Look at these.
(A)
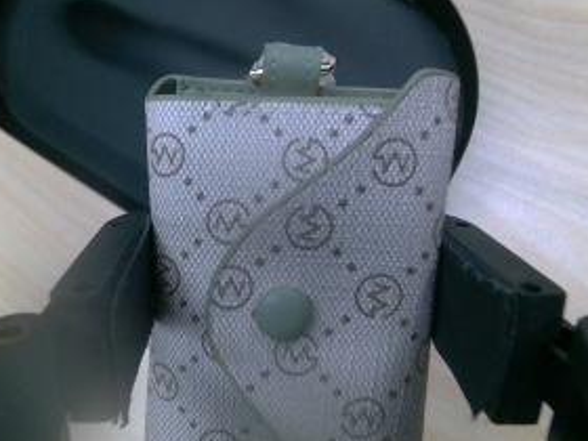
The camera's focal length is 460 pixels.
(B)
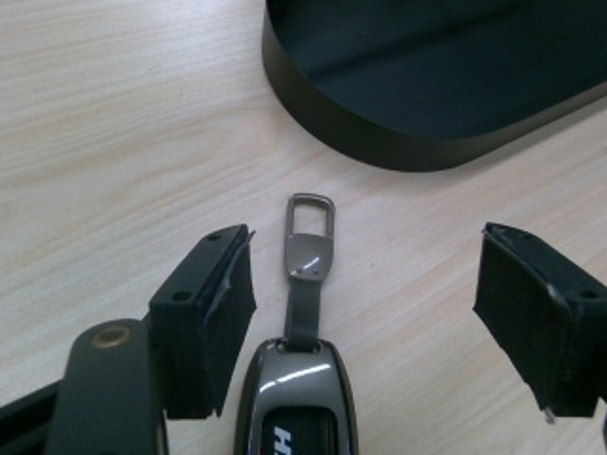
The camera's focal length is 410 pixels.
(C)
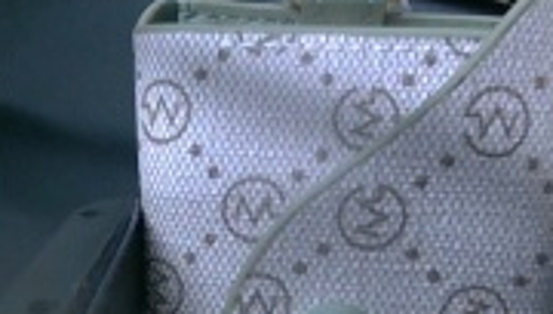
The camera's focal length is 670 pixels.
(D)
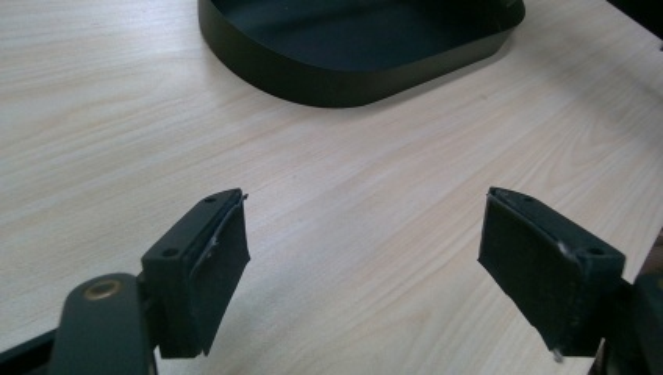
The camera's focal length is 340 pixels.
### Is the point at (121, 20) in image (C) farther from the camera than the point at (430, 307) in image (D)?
Yes

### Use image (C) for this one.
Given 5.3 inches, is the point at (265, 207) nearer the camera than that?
Yes

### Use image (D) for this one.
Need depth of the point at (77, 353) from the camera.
Approx. 1.9 inches

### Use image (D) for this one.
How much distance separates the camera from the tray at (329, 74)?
Approx. 7.2 inches

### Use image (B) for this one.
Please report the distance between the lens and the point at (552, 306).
Approx. 2.7 inches

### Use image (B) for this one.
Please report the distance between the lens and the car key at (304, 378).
Approx. 5.5 inches

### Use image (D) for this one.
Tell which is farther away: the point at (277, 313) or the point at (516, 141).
The point at (516, 141)

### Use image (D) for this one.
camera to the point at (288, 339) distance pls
Approx. 5.3 inches

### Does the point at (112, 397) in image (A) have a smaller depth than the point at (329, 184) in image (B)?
Yes

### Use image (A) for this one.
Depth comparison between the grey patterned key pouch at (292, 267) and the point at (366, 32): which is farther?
The point at (366, 32)

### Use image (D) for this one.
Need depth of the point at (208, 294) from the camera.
Approx. 2.9 inches

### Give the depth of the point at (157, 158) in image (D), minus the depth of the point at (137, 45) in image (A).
-3.4 inches

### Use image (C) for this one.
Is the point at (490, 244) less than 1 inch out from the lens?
No

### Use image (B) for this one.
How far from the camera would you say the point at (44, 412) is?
Approx. 2.5 inches

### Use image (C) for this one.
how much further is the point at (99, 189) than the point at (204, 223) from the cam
Approx. 4.7 inches

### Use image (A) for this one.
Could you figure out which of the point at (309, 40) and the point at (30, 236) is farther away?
The point at (30, 236)

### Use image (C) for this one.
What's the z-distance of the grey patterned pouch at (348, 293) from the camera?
Approx. 3.1 inches

